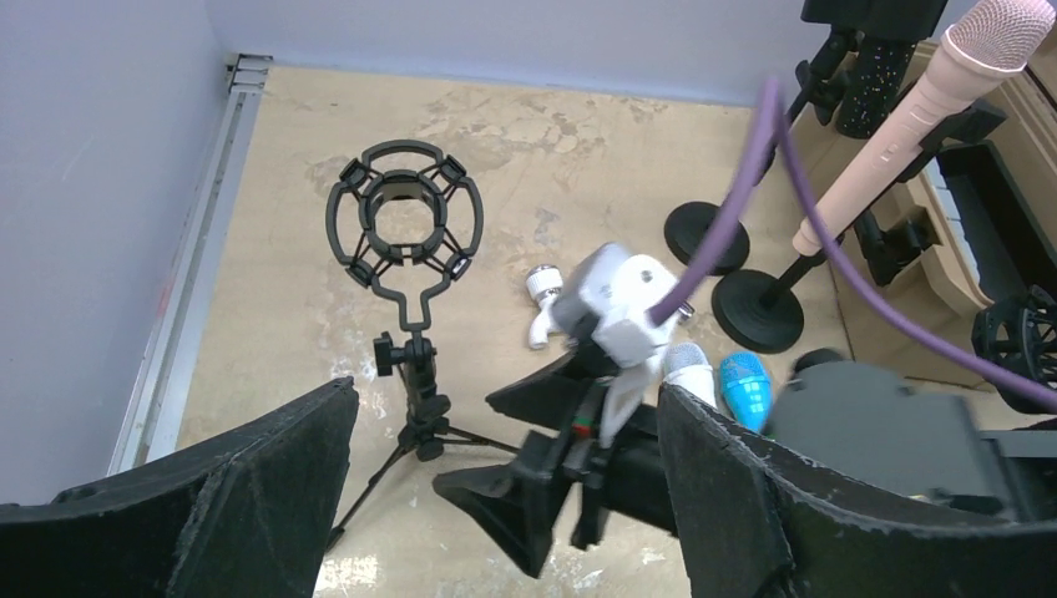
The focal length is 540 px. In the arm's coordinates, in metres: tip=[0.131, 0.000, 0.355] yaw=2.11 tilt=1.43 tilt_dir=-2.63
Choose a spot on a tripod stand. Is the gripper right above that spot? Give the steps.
Tripod stand: pixel (420, 439)
Going straight down, the gripper lands at: (472, 521)
Gap right in the image ≈ -0.040 m
Gap up in the image ≈ 0.081 m
Image right, in the arm's axes = (cos(yaw), sin(yaw)) = (cos(2.11), sin(2.11)) = (-0.513, 0.858)
Image up, in the arm's axes = (-sin(yaw), cos(yaw)) = (-0.858, -0.513)
Move = gap right × image right + gap up × image up = -0.040 × (-0.513, 0.858) + 0.081 × (-0.858, -0.513) = (-0.049, -0.076) m
New position = tip + move = (0.131, 0.000) + (-0.049, -0.076) = (0.082, -0.076) m
Length of the move = √((-0.049)² + (-0.076)²) = 0.090 m
Lined up (within 0.02 m)? 0.090 ≥ 0.02, so no
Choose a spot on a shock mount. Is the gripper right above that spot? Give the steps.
Shock mount: pixel (428, 186)
Going straight down, the gripper lands at: (472, 521)
Gap right in the image ≈ -0.042 m
Gap up in the image ≈ 0.180 m
Image right, in the arm's axes = (cos(yaw), sin(yaw)) = (cos(2.11), sin(2.11)) = (-0.513, 0.858)
Image up, in the arm's axes = (-sin(yaw), cos(yaw)) = (-0.858, -0.513)
Move = gap right × image right + gap up × image up = -0.042 × (-0.513, 0.858) + 0.180 × (-0.858, -0.513) = (-0.133, -0.128) m
New position = tip + move = (0.131, 0.000) + (-0.133, -0.128) = (-0.002, -0.128) m
Length of the move = √((-0.133)² + (-0.128)²) = 0.185 m
Lined up (within 0.02 m)? 0.185 ≥ 0.02, so no
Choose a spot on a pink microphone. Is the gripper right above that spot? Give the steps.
Pink microphone: pixel (989, 44)
Going straight down, the gripper lands at: (472, 521)
Gap right in the image ≈ 0.281 m
Gap up in the image ≈ 0.240 m
Image right, in the arm's axes = (cos(yaw), sin(yaw)) = (cos(2.11), sin(2.11)) = (-0.513, 0.858)
Image up, in the arm's axes = (-sin(yaw), cos(yaw)) = (-0.858, -0.513)
Move = gap right × image right + gap up × image up = 0.281 × (-0.513, 0.858) + 0.240 × (-0.858, -0.513) = (-0.350, 0.118) m
New position = tip + move = (0.131, 0.000) + (-0.350, 0.118) = (-0.219, 0.118) m
Length of the move = √((-0.350)² + 0.118²) = 0.369 m
Lined up (within 0.02 m)? 0.369 ≥ 0.02, so no
